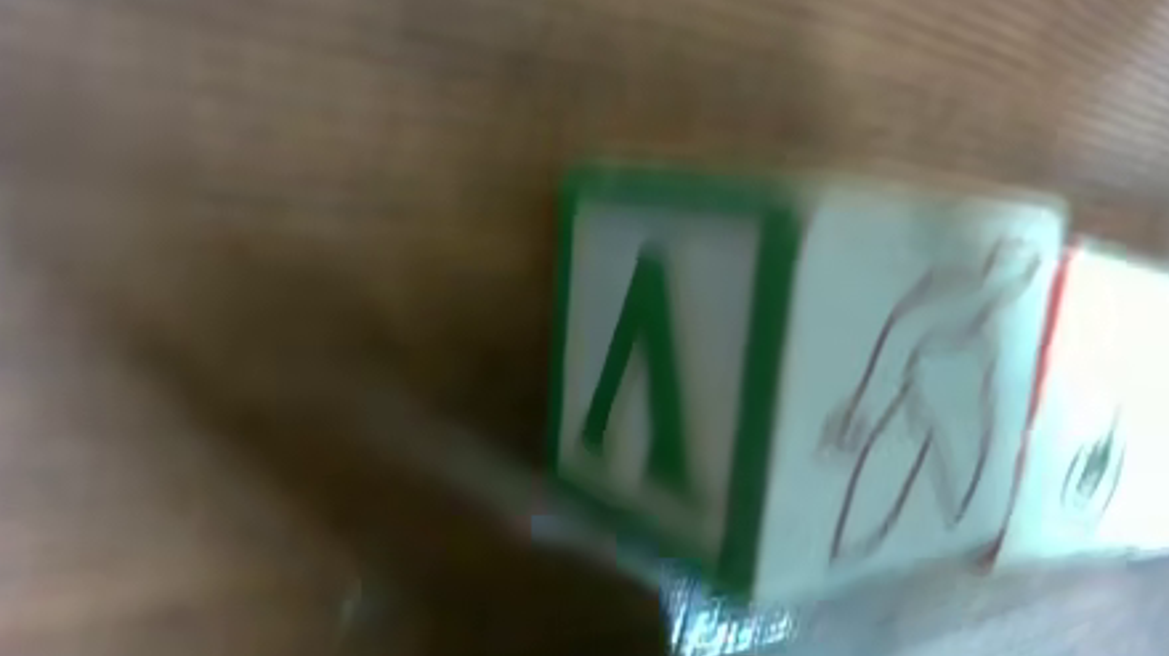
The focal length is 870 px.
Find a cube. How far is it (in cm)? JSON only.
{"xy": [851, 410], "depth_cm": 6.0}
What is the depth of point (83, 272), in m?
0.055
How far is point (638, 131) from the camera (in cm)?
7.8
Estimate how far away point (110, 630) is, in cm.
6.1
